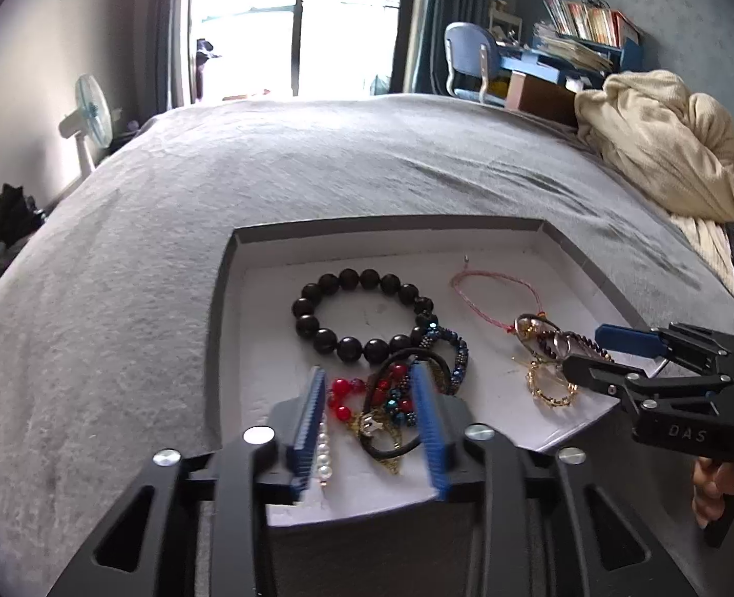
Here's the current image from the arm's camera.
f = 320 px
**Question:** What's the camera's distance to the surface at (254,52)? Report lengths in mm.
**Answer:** ~1892mm

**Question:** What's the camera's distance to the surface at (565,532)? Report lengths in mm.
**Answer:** ~43mm

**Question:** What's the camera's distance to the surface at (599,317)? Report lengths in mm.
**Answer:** ~222mm

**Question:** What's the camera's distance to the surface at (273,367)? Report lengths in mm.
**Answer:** ~167mm

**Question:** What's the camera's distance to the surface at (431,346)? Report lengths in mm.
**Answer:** ~179mm

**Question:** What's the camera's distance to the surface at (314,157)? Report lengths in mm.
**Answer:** ~410mm

